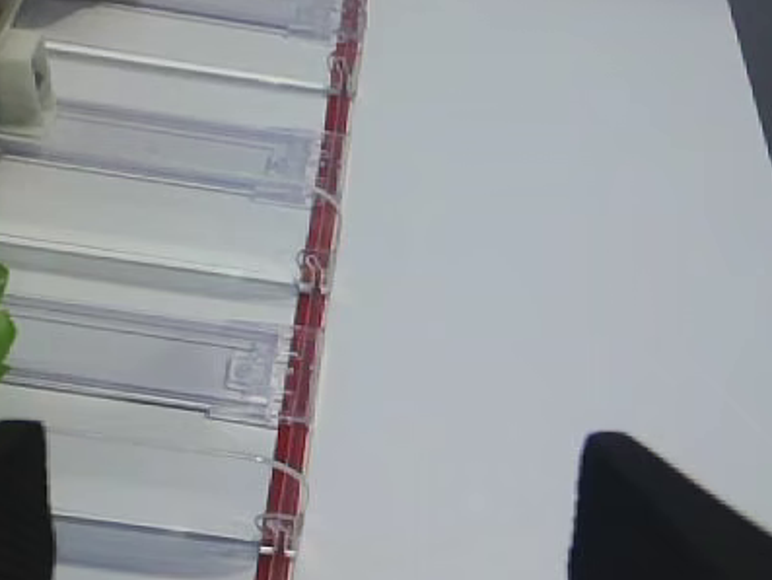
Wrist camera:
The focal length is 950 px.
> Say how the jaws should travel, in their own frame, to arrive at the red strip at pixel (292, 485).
1.0 cm left, 11.3 cm down and 16.5 cm forward
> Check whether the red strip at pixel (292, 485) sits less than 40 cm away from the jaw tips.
Yep
